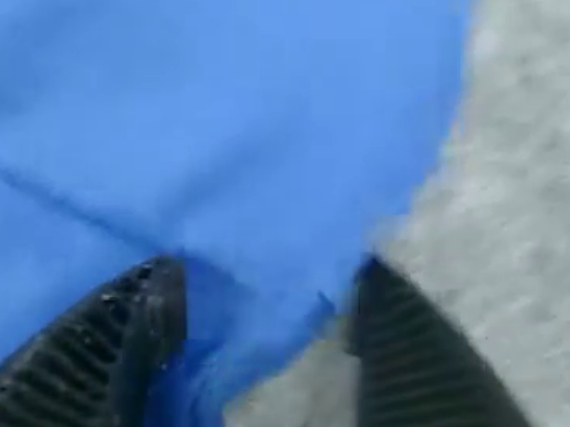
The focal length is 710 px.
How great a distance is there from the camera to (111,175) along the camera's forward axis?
0.404 feet

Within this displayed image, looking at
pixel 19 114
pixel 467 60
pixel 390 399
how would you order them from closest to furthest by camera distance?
pixel 390 399
pixel 19 114
pixel 467 60

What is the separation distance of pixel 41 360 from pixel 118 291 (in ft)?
0.066

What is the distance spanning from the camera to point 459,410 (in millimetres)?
95

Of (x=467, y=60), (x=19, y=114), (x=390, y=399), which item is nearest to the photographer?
(x=390, y=399)

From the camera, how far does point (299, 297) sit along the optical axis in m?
0.131

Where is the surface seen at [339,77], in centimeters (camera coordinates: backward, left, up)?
(-13.0, -1.0, 2.5)

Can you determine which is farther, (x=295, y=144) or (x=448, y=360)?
(x=295, y=144)

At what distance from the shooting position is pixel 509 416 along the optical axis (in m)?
0.094

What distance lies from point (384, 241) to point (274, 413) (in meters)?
0.041

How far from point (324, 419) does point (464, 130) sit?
0.211 feet

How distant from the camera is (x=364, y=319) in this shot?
0.385ft

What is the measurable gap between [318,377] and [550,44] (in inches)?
3.14

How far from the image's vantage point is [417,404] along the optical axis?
0.096m

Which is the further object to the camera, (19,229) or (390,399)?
(19,229)

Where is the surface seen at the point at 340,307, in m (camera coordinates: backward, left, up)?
(-0.135, -0.010, -0.017)

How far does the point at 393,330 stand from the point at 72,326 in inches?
1.93

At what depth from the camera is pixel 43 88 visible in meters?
0.119

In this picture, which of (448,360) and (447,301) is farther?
(447,301)

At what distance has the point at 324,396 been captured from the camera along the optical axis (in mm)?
147

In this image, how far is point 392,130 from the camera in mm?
134

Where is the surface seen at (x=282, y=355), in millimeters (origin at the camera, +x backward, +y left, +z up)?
(-133, 1, -26)

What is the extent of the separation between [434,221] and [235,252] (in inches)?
1.65
